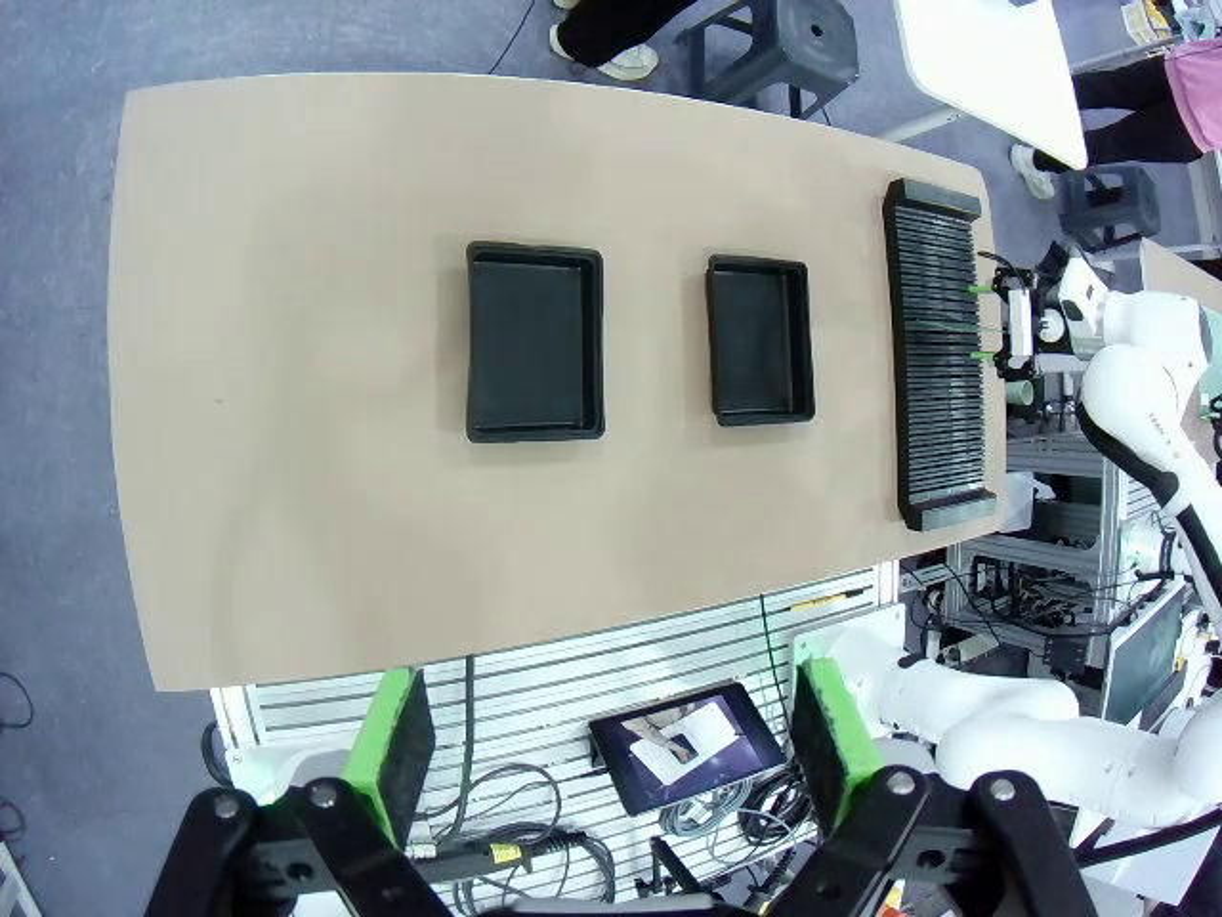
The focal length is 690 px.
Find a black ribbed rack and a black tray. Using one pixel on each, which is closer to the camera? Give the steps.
Black ribbed rack: at (930, 253), depth ≈ 87.0 cm
Black tray: at (757, 295), depth ≈ 78.0 cm
Comparison: 78.0 < 87.0
Closer: black tray
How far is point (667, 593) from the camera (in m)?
0.765
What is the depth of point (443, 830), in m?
0.814
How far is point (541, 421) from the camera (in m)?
0.688
